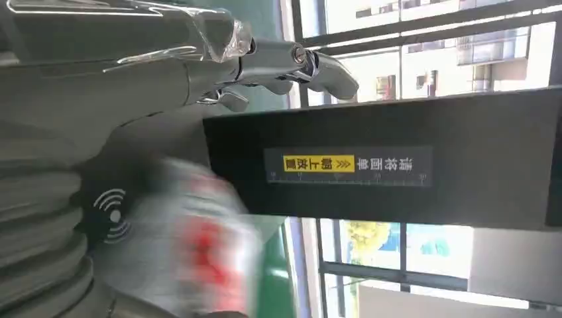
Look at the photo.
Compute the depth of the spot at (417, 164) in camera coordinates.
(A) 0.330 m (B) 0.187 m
(A) 0.330 m
